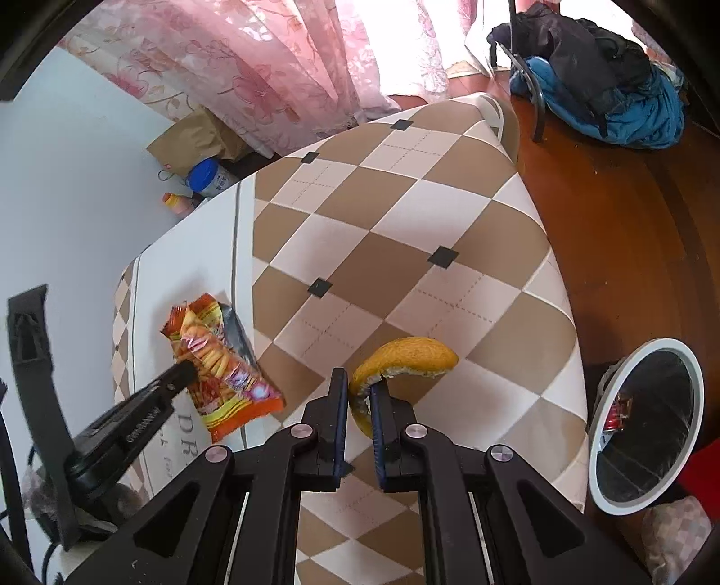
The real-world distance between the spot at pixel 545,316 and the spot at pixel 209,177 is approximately 100.2 cm.
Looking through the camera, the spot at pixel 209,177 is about 78.3 cm away.
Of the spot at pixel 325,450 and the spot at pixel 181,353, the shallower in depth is the spot at pixel 325,450.
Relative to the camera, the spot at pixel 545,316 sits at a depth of 12.9 cm.
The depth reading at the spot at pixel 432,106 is 18.1 cm.
